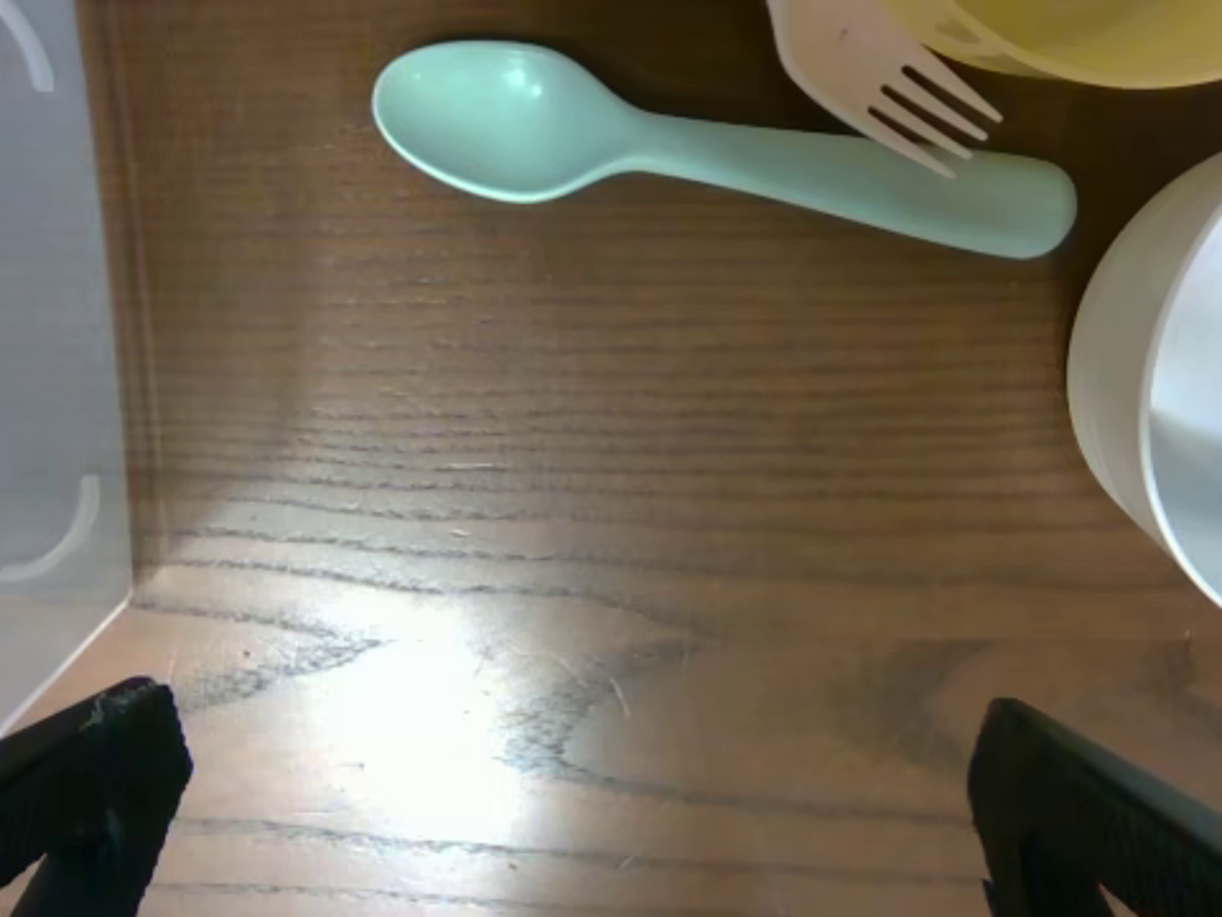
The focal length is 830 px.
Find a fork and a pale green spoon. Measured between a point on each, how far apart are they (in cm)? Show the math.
Fork: at (854, 54), depth ≈ 18.1 cm
Pale green spoon: at (502, 118), depth ≈ 18.0 cm
Gap in the image plane ≈ 7.9 cm
Depth gap = 18.1 - 18.0 = 0.1 cm
Distance = √(gap in the image plane² + depth gap²) = √(7.9² + 0.1²) = 7.9 cm
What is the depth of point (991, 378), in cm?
20.3
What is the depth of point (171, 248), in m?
0.195
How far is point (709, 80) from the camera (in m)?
0.187
